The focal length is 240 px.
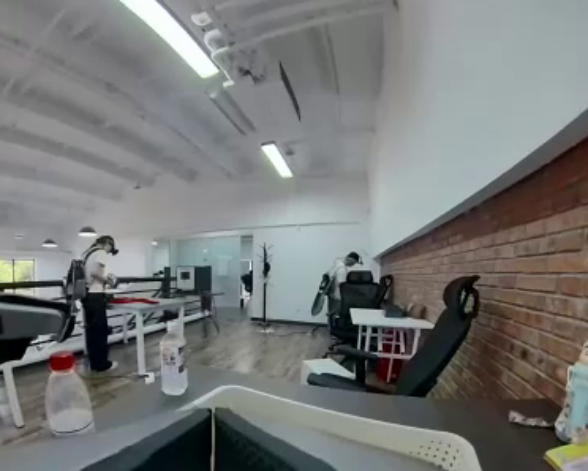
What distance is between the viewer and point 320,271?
198.57 inches

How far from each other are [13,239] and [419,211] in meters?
7.662

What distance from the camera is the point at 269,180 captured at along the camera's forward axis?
5646 millimetres

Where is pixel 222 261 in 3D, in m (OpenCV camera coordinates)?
(-1.656, 0.581, 5.416)

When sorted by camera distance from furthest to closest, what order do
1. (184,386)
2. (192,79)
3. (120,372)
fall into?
1. (192,79)
2. (120,372)
3. (184,386)

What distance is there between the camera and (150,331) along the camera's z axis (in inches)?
140.75

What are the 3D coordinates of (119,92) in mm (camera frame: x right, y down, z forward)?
(-2058, -2034, 2474)

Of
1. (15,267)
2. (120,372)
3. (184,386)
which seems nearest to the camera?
(184,386)

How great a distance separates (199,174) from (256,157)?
66.75 inches

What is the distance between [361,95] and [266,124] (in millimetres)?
1182

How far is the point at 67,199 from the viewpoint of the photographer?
4465 mm

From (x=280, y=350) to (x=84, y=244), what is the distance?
5242mm

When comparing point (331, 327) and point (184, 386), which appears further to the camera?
point (331, 327)

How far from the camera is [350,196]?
5.211m

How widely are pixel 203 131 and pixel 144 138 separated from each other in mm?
1139

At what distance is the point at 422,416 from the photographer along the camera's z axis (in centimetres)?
48.2

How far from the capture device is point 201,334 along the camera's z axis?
377.6cm

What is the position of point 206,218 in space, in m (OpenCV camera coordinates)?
(-2.130, -0.473, 5.739)

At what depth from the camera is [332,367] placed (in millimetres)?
2036

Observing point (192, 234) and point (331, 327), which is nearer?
point (331, 327)

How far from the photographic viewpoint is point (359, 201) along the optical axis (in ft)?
16.950

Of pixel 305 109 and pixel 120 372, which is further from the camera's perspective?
pixel 305 109

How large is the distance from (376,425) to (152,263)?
233.34 inches
